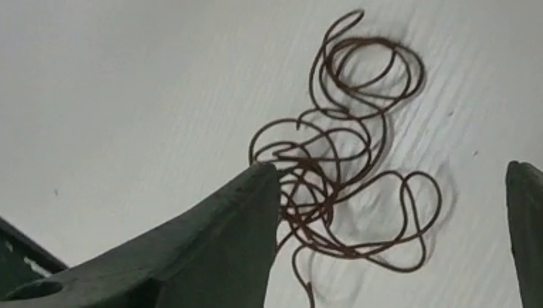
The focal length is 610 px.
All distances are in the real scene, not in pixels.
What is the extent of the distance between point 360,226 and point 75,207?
6.72 inches

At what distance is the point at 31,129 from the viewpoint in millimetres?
385

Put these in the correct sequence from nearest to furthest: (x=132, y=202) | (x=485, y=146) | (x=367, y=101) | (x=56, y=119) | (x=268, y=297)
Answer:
(x=485, y=146)
(x=367, y=101)
(x=268, y=297)
(x=132, y=202)
(x=56, y=119)

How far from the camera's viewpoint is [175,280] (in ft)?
0.284

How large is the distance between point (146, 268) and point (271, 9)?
0.233 metres

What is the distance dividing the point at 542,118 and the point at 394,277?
9.8 cm

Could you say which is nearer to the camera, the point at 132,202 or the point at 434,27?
the point at 434,27

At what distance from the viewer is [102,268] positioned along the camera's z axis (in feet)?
0.300

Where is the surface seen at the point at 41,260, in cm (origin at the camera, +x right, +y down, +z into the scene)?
(-12.8, 6.0, 39.0)

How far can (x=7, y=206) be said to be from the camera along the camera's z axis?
39.7 centimetres

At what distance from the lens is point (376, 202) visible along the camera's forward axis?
0.926 feet

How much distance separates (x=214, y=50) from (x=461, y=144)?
13.6cm

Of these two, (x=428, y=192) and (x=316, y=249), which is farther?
(x=316, y=249)

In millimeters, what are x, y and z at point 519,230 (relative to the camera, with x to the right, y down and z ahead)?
(53, 17, 126)

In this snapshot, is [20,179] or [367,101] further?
[20,179]

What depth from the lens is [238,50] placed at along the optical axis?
1.032ft

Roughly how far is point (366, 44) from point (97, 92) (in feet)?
0.527

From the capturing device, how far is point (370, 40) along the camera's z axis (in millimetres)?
277

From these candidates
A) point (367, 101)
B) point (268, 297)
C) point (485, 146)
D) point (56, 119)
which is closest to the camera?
point (485, 146)

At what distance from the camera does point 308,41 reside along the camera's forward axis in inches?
11.62

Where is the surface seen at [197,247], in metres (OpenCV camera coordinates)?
(-0.010, 0.014, 0.097)

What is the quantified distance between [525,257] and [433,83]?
155mm

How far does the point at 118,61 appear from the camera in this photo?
13.87 inches
